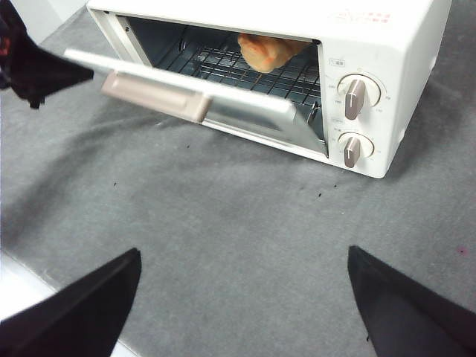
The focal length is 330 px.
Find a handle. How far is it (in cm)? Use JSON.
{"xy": [189, 105], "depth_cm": 33.0}
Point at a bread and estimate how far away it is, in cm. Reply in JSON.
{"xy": [265, 53], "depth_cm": 35.7}
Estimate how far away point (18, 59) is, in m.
0.386
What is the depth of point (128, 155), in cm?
53.1
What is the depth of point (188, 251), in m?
0.415
